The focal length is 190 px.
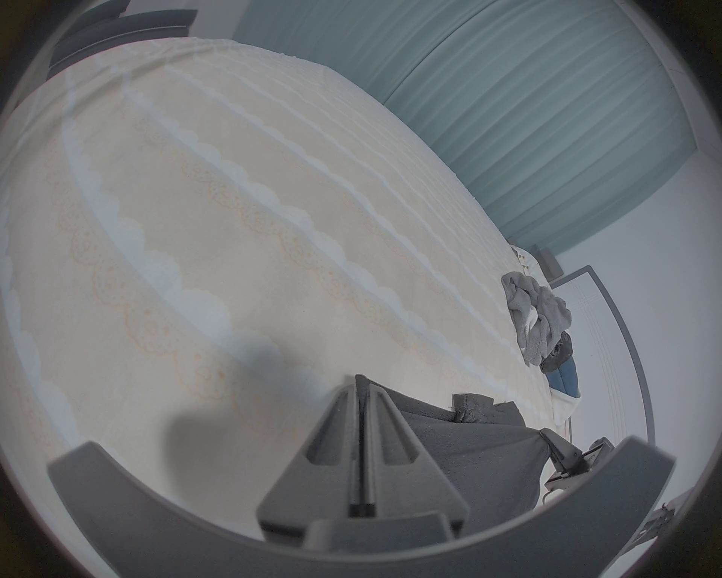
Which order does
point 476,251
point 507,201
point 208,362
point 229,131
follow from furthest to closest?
point 507,201 > point 476,251 > point 229,131 > point 208,362

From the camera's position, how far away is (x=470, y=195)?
0.846 metres

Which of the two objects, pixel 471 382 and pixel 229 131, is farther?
pixel 471 382

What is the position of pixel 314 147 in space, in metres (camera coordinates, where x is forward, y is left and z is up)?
(0.174, 0.047, 0.147)

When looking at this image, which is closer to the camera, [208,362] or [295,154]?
[208,362]

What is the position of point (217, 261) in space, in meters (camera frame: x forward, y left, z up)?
(0.080, 0.068, 0.013)

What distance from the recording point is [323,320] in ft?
0.335

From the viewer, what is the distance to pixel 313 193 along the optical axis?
5.56 inches

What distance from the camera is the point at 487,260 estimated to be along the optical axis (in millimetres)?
390

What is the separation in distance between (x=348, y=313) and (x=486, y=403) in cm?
15.2

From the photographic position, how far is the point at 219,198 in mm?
92

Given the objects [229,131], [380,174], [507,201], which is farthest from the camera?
[507,201]

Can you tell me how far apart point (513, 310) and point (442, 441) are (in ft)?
1.223

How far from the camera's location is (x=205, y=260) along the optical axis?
0.077 metres

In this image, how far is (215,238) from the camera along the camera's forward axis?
8.3cm

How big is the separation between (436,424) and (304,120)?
329 millimetres

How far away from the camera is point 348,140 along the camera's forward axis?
0.233m

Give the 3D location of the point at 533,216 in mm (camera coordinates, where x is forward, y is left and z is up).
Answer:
(1094, -1281, 531)

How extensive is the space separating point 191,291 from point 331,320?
0.069m

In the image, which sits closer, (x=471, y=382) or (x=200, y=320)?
(x=200, y=320)

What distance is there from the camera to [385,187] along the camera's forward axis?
0.221 meters

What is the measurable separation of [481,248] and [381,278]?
384 mm

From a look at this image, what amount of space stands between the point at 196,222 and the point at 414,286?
0.160m
